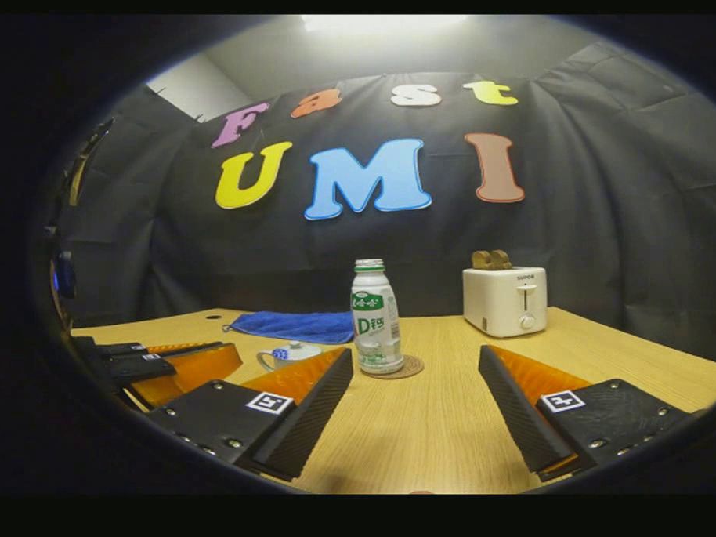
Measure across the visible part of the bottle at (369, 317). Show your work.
Actual span ≈ 5.7 cm
Opposite edges: (353, 320), (398, 313)
Span in the image = sqrt((398 - 353)^2 + (320 - 313)^2) = 46 px
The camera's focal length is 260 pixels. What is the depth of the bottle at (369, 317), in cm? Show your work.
Depth = focal length * actual span / span in the image = 260 * 5.7 / 46 = 32.2 cm
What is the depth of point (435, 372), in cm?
31.1
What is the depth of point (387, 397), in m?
0.248
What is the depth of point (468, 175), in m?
0.638
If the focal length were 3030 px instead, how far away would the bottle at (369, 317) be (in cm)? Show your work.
Depth = focal length * actual span / span in the image = 3030 * 5.7 / 46 = 375.5 cm
